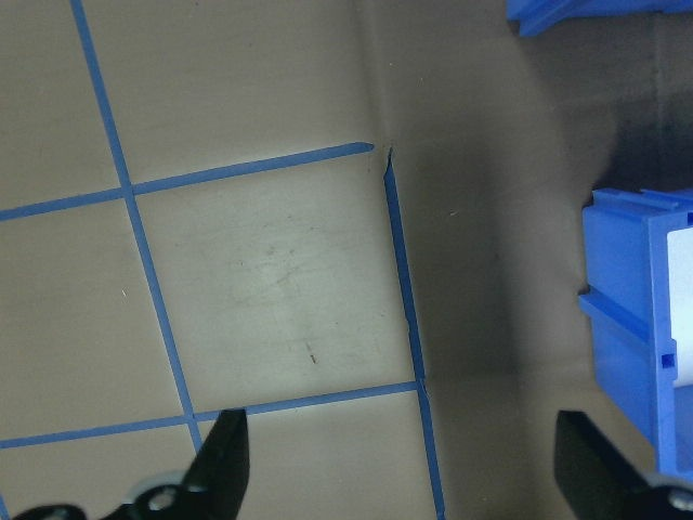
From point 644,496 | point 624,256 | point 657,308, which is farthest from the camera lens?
point 624,256

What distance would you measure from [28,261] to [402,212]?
360 millimetres

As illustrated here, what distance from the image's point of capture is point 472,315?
473mm

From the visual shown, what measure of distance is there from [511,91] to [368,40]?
0.421 ft

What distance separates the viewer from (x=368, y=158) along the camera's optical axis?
444mm

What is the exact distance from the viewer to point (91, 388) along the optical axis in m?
0.51

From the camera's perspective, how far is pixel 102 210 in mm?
466

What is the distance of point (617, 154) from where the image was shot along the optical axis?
43.3cm

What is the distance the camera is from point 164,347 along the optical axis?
49.5 centimetres

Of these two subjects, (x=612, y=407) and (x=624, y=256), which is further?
(x=612, y=407)

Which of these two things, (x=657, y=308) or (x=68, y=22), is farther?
(x=68, y=22)

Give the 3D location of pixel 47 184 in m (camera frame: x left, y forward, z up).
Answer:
(0.281, 0.462, 0.070)

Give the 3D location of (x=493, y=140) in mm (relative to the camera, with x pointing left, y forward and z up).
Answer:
(-123, 435, 105)

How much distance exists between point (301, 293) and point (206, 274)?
0.302ft

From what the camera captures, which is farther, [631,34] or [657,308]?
[631,34]

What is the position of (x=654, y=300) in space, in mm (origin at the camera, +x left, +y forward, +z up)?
(-200, 329, -26)

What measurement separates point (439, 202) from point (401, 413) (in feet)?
0.70

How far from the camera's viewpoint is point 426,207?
451 mm

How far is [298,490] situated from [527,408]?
251 mm

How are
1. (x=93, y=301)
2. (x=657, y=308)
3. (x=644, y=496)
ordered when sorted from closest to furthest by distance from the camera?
(x=644, y=496) < (x=657, y=308) < (x=93, y=301)

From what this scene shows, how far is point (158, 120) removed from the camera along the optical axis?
17.49 inches

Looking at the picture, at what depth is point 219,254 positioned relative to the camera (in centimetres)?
47.0

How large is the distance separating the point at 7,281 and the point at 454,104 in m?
0.45
